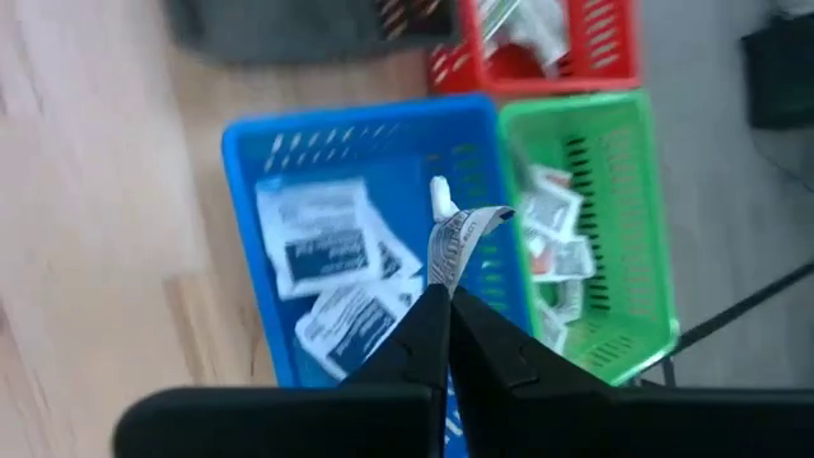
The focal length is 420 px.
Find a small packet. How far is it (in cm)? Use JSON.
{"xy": [358, 312], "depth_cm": 20.0}
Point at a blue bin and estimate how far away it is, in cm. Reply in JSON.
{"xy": [397, 144], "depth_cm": 19.5}
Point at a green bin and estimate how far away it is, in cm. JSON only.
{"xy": [583, 134], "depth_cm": 25.6}
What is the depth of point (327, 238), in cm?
19.4
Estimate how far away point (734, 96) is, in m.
1.953
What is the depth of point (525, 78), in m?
0.245
